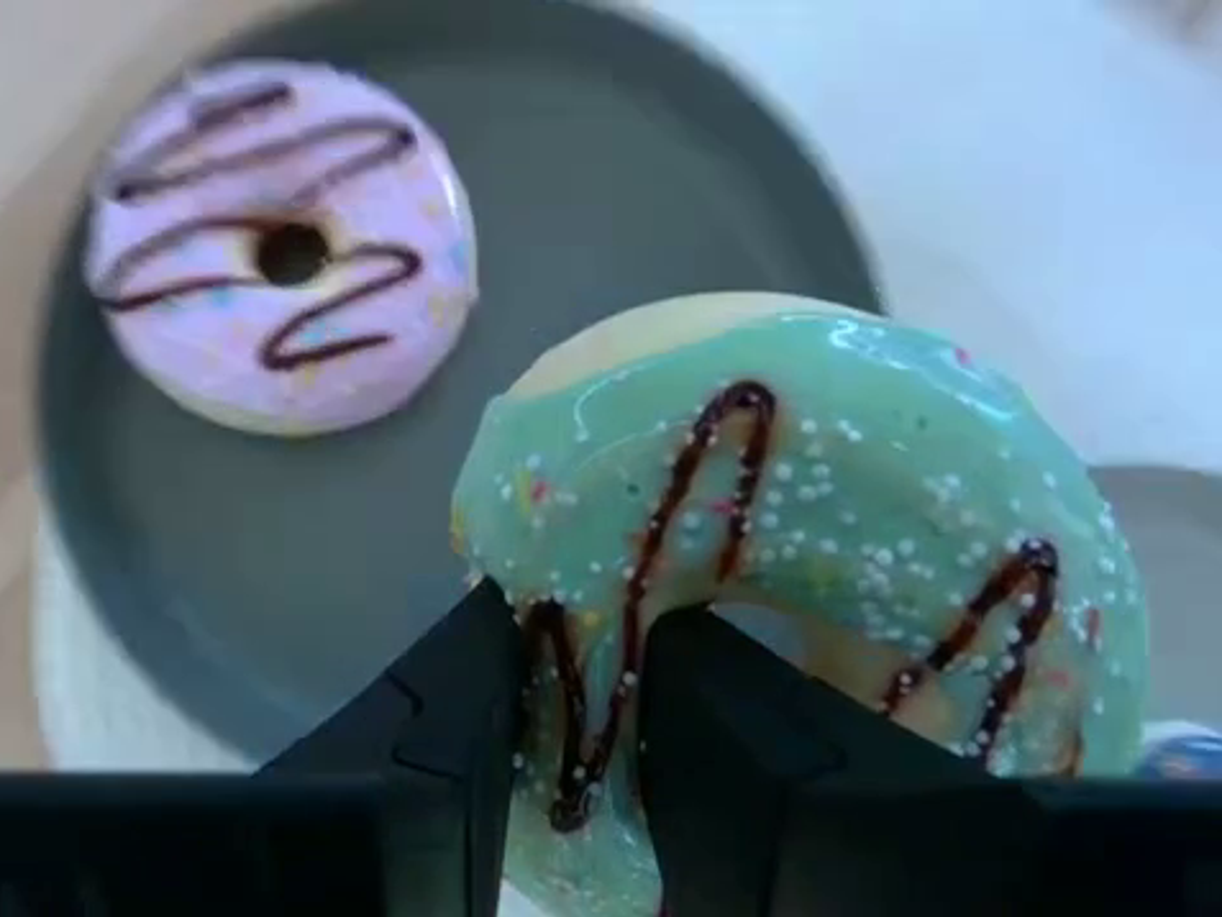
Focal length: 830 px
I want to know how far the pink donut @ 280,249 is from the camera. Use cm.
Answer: 17.9 centimeters.
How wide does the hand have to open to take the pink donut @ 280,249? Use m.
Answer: 0.079 meters.
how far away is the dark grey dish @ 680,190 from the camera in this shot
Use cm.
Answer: 21.0 centimeters.
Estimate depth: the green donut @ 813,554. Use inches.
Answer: 3.2 inches.
